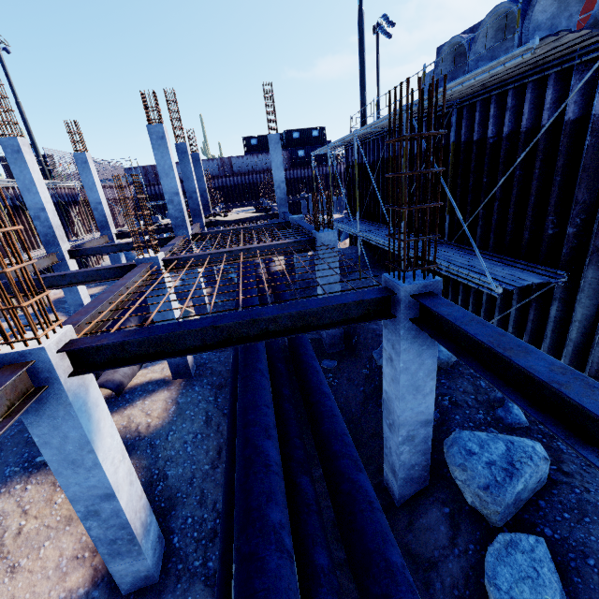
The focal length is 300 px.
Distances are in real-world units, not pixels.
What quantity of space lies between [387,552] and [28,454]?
8164 millimetres

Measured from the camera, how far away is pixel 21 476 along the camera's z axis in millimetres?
6594

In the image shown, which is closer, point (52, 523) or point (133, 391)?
point (52, 523)

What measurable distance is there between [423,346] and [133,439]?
280 inches

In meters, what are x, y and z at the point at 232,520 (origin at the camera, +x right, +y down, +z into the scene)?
(-0.93, 3.08, 4.17)

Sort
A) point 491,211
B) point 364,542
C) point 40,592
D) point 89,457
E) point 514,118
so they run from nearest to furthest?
1. point 364,542
2. point 89,457
3. point 40,592
4. point 514,118
5. point 491,211

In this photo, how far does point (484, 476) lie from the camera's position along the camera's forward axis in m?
4.38

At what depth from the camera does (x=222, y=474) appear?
278 inches

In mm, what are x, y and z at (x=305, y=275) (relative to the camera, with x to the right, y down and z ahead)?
(290, -1137, 14273)

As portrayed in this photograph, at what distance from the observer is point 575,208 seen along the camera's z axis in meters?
5.86

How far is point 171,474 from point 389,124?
26.2 ft

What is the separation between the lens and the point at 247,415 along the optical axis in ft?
16.8

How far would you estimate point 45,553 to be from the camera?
5.50 metres

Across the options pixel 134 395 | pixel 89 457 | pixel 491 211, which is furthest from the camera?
pixel 134 395

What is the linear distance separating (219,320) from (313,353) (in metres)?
4.57

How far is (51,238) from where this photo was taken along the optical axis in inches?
468

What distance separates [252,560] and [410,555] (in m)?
3.19

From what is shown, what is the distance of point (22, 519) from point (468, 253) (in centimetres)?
1194

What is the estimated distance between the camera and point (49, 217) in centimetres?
1163

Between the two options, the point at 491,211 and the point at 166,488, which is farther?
the point at 491,211

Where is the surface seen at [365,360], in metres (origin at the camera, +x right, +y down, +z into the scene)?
(2.00, 1.86, 9.09)

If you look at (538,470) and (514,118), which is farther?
(514,118)

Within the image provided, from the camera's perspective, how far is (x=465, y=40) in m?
8.13
